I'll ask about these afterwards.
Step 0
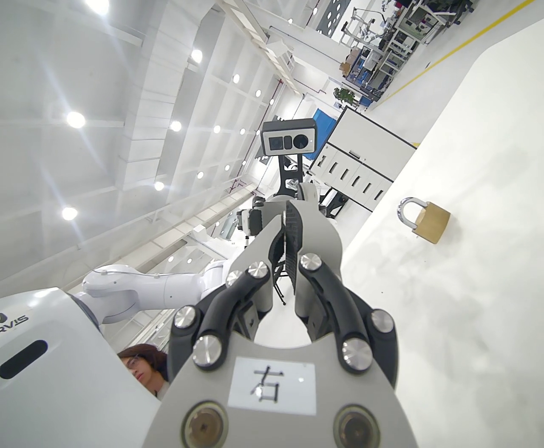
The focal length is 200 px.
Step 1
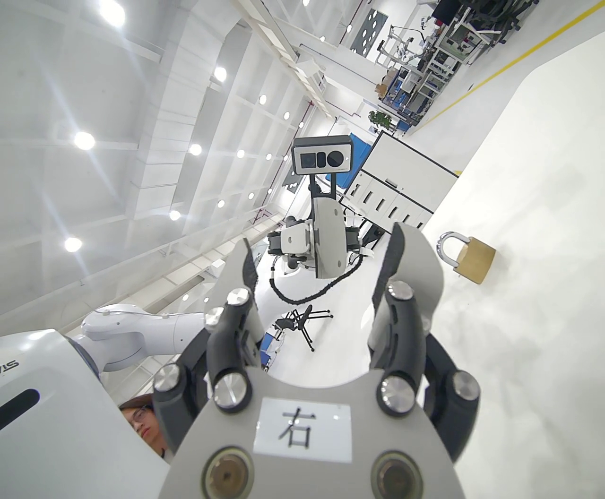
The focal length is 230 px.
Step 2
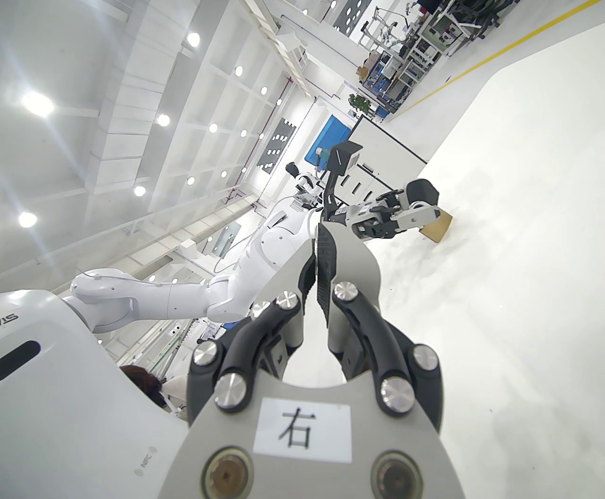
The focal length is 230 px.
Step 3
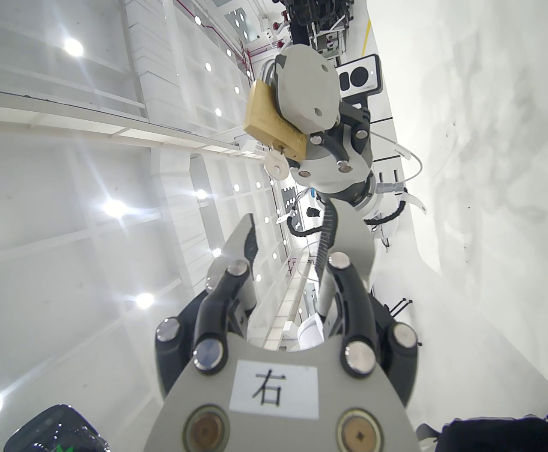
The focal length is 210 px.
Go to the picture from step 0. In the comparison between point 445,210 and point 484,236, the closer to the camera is point 484,236.
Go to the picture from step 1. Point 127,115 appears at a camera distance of 3187 mm.
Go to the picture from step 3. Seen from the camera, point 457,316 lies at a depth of 1504 mm.
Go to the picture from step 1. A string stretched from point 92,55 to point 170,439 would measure 4010 mm.
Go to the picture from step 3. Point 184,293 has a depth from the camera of 3858 mm.
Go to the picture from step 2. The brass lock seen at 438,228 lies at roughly 321 mm from the camera.
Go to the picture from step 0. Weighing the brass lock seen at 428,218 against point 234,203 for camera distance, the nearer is the brass lock seen at 428,218.
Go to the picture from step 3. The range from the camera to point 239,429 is 49 mm.
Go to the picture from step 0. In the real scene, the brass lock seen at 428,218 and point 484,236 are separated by 63 mm, point to point.
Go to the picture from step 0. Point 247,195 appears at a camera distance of 6115 mm.
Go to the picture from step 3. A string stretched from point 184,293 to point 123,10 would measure 5443 mm.
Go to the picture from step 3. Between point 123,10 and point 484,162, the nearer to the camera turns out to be point 484,162.
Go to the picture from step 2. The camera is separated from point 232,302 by 502 mm.
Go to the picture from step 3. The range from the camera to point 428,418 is 1879 mm.
